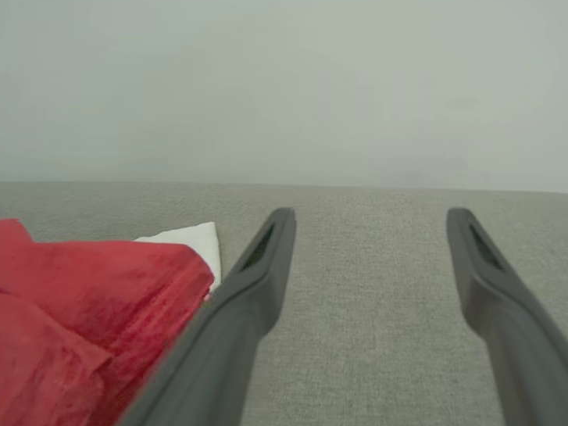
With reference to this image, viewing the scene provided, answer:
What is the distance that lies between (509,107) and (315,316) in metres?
0.459

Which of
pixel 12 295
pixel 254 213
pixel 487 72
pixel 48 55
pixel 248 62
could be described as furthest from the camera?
pixel 48 55

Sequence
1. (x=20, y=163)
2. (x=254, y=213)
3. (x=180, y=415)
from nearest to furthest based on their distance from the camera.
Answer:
(x=180, y=415) < (x=254, y=213) < (x=20, y=163)

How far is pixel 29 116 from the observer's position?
2.242 ft

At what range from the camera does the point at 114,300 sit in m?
0.184

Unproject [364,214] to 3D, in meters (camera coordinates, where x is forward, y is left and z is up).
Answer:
(0.376, -0.080, -0.001)

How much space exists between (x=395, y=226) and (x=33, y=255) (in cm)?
26.5

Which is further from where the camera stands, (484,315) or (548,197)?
(548,197)

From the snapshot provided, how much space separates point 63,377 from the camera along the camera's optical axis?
6.30 inches

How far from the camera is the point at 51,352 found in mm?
163

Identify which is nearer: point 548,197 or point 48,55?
point 548,197

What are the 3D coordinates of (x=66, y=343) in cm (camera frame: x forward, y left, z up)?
(16.5, 8.1, -5.0)

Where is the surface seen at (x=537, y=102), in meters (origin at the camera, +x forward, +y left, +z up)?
(0.496, -0.373, 0.165)

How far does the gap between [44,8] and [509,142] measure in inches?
27.83

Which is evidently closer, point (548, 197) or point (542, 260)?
point (542, 260)

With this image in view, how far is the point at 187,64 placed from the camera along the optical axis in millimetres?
585

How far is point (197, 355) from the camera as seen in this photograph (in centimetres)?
7.2

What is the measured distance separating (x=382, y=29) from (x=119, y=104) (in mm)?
415

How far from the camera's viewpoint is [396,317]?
251mm

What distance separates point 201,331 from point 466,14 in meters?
0.550

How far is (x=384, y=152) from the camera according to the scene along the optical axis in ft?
1.919

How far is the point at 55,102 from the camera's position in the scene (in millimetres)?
661

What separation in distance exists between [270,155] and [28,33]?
0.386 m
